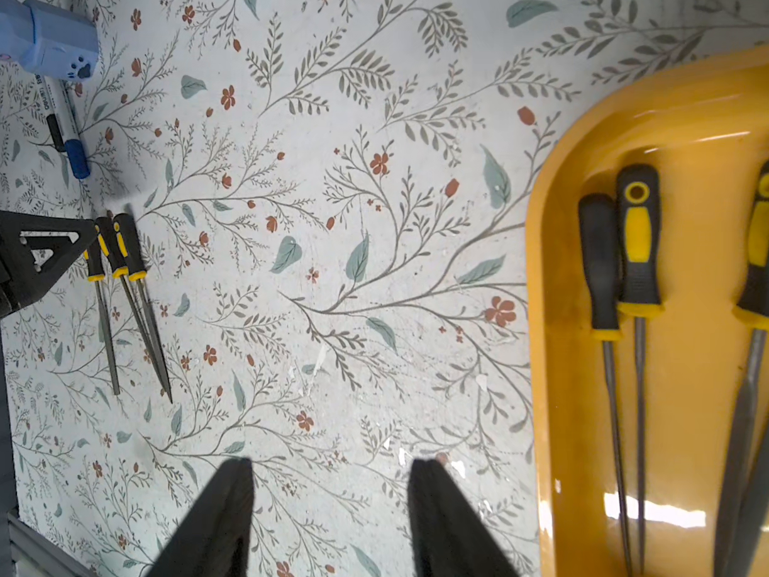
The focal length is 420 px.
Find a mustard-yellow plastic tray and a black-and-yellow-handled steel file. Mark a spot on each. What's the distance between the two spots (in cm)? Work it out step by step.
Mustard-yellow plastic tray: pixel (727, 104), depth ≈ 16.0 cm
Black-and-yellow-handled steel file: pixel (639, 204), depth ≈ 18.1 cm
Offset in the image plane ≈ 3.8 cm
Depth offset = 18.1 - 16.0 = 2.1 cm
Distance = √(offset in the image plane² + depth offset²) = √(3.8² + 2.1²) = 4.3 cm
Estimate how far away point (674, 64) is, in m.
0.186
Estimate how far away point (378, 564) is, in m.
0.286
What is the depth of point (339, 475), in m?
0.299
